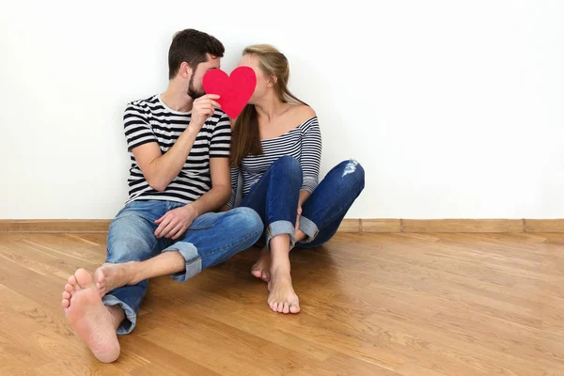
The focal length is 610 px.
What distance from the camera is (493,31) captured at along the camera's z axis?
227 cm

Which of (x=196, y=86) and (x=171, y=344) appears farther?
(x=196, y=86)

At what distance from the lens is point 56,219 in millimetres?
2424

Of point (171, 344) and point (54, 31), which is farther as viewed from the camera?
point (54, 31)

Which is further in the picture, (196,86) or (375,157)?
(375,157)

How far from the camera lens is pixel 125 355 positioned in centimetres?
134

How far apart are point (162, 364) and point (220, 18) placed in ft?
4.55

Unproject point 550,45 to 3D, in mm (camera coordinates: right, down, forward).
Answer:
(998, -530, 2273)

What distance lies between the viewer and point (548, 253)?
2.11 meters

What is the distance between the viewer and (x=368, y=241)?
230 centimetres

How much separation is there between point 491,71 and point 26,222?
189 cm

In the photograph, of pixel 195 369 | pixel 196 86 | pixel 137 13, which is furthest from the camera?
pixel 137 13

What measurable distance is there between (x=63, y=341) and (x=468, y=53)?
1723 millimetres

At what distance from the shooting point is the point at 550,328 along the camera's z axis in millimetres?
1483

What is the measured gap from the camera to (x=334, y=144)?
93.0 inches

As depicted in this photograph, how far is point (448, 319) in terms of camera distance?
1.54 m

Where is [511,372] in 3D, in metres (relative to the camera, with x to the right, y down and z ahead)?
(0.47, 0.38, 1.25)

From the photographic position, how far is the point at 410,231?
2410 millimetres

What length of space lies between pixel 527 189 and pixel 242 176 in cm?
111

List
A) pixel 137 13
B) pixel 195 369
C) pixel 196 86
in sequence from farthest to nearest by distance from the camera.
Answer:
pixel 137 13
pixel 196 86
pixel 195 369

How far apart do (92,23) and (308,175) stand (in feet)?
3.31

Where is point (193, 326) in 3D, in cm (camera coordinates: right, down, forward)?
(-22, 34, 150)

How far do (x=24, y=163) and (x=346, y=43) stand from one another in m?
1.32
